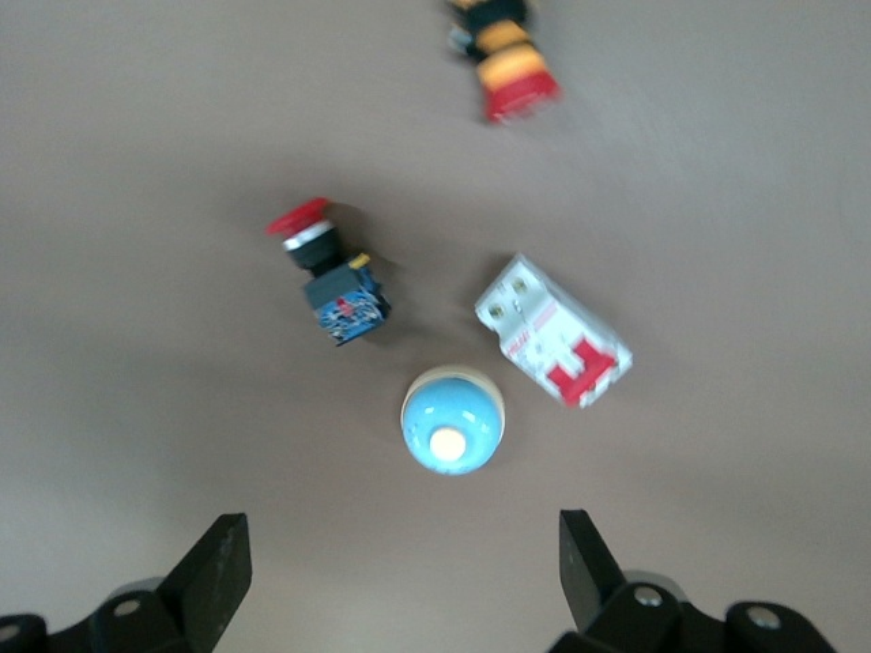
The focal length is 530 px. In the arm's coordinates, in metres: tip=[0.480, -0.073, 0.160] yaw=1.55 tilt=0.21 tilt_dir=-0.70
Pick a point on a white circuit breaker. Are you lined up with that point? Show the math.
White circuit breaker: at (569, 353)
Spot straight below the gripper: (453, 352)
Gap right in the image ≈ 0.062 m
Gap up in the image ≈ 0.023 m
Image right, in the arm's axes = (cos(yaw), sin(yaw)) = (cos(1.55), sin(1.55)) = (0.021, 1.000)
Image up, in the arm's axes = (-sin(yaw), cos(yaw)) = (-1.000, 0.021)
Move = gap right * image right + gap up * image up = 0.062 * (0.021, 1.000) + 0.023 * (-1.000, 0.021) = (-0.022, 0.062) m
Target = tip + move = (0.480, -0.073) + (-0.022, 0.062) = (0.458, -0.011) m
Length of the move = sqrt((-0.022)^2 + 0.062^2) = 0.066 m
Lined up (within 0.02 m)? 0.066 >= 0.02, so no
